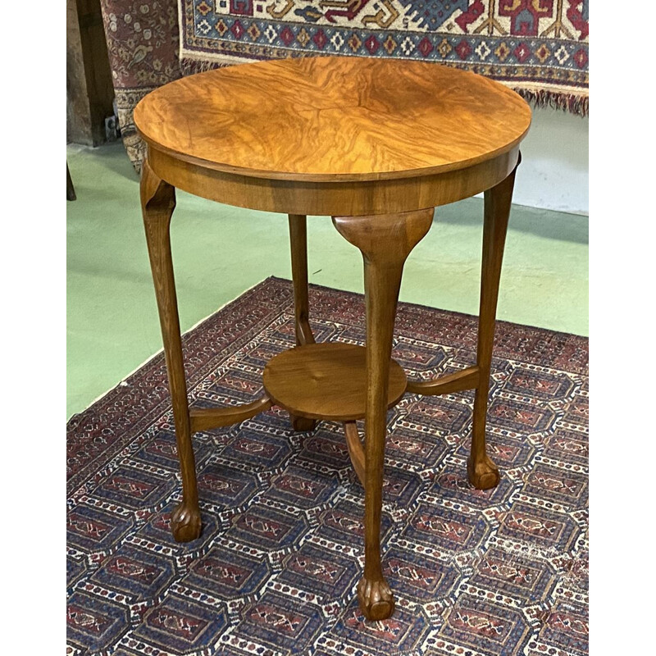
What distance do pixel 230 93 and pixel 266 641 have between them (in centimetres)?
106

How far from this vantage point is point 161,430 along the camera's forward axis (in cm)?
240

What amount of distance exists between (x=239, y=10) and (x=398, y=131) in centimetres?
215

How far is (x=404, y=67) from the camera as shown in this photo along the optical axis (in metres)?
1.99

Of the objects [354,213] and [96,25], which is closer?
[354,213]

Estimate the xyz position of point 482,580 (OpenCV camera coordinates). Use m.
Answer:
(0.32, 0.52, 1.89)

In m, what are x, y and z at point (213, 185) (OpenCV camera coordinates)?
(-0.19, -0.24, 1.53)

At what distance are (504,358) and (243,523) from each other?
3.35 ft

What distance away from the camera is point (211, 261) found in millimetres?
3393

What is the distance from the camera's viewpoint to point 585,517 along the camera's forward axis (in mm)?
2074

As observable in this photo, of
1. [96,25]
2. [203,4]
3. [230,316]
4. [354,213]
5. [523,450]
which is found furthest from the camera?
[96,25]

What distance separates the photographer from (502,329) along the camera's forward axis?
2.87 metres

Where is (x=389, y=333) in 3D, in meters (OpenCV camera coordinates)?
(0.11, 0.01, 1.60)

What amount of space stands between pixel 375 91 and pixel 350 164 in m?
0.43

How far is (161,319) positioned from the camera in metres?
1.86

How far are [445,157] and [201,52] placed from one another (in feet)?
7.86

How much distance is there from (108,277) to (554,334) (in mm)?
1564

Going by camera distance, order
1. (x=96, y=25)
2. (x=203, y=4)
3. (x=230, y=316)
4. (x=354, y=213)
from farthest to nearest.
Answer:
(x=96, y=25) → (x=203, y=4) → (x=230, y=316) → (x=354, y=213)

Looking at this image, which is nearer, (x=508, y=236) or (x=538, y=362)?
(x=538, y=362)

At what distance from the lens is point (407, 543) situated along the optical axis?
200 cm

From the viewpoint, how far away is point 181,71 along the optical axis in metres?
3.79

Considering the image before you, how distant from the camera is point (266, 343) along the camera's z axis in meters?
2.79

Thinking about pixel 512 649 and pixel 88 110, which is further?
pixel 88 110
